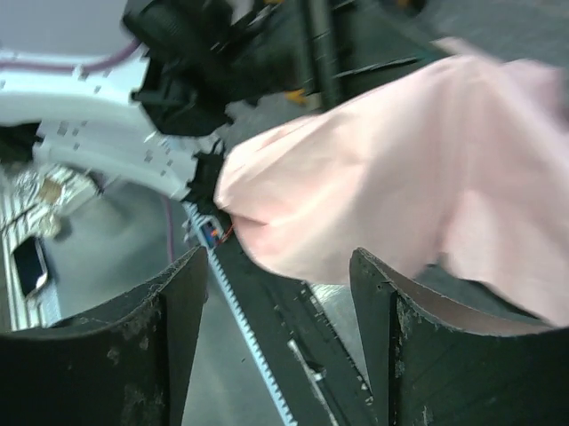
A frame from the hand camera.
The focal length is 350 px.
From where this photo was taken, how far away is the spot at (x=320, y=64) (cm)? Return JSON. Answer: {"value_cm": 21.8}
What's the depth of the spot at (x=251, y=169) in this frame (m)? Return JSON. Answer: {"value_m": 0.220}
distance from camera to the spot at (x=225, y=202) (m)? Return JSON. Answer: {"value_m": 0.241}
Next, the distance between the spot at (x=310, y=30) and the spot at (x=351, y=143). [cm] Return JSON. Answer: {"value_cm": 8.5}
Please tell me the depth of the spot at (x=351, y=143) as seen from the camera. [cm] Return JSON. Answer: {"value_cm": 18.7}
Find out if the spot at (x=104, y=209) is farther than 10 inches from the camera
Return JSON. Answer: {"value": true}
